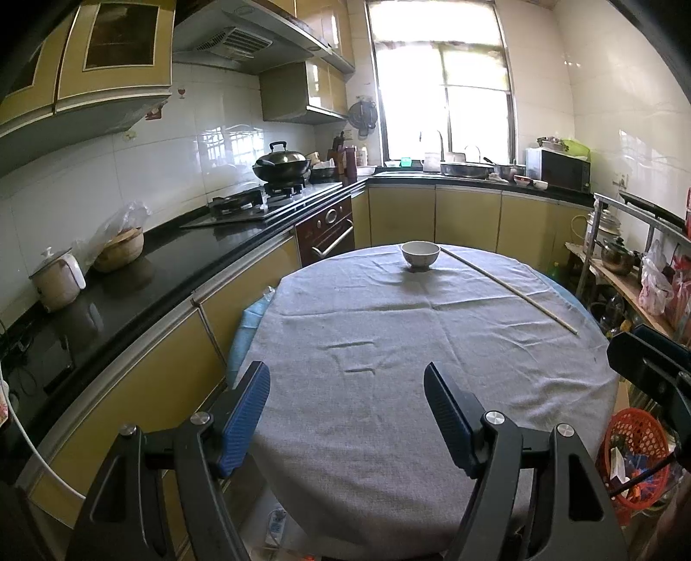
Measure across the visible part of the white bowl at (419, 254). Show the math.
Actual span ≈ 9.9 cm
Edges: (403, 256), (438, 256)
Span in pixels = 438 - 403 = 35 px
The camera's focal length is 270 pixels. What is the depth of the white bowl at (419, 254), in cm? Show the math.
Depth = focal length * actual span / span in pixels = 270 * 9.9 / 35 = 76.4 cm
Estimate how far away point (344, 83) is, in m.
1.657
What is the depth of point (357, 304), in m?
0.616
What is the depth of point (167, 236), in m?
0.803
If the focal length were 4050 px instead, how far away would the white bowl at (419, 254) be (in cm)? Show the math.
Depth = focal length * actual span / span in pixels = 4050 * 9.9 / 35 = 1145.6 cm
